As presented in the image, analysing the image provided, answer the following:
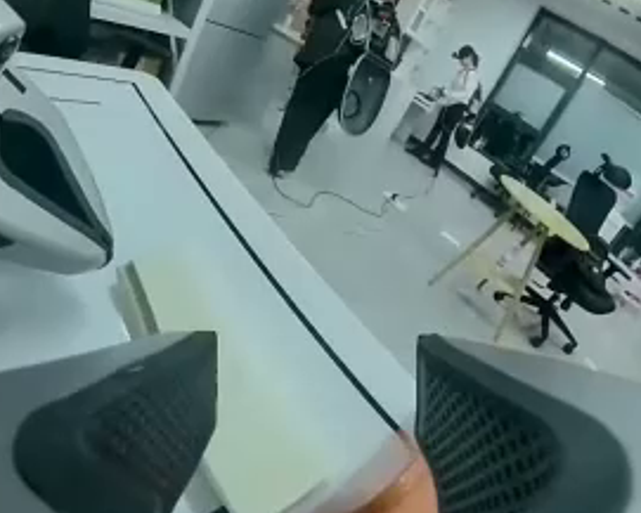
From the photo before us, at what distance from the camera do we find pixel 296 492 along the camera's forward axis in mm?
157

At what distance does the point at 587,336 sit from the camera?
2.513 metres

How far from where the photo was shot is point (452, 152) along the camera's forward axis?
4.406 metres

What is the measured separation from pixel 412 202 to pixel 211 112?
179.5 cm

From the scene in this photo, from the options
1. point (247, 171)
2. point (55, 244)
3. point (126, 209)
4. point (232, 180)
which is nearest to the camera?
point (55, 244)

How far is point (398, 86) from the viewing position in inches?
131.07

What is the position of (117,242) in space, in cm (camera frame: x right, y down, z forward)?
(-14.8, -0.5, 24.4)

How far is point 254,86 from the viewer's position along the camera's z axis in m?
2.208

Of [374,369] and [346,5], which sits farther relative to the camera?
[346,5]

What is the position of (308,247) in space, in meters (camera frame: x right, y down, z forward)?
(-0.061, -0.046, 1.853)

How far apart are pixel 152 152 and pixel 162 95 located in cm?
15.9

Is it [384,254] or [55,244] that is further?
[384,254]

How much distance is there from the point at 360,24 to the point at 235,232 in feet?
5.769

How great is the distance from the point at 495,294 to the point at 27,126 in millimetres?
2589

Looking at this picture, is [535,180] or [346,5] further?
[535,180]

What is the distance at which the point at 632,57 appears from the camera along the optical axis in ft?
9.659

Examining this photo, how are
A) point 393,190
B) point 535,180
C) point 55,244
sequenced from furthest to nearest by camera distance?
point 535,180, point 393,190, point 55,244

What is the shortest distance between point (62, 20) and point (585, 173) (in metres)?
2.818

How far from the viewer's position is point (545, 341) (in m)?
2.135

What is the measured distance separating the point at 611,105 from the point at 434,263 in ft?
11.051

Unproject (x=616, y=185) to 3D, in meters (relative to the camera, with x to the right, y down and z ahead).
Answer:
(1.943, -0.360, 1.923)

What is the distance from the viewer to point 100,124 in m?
0.326

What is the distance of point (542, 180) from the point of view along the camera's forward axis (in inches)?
144.64
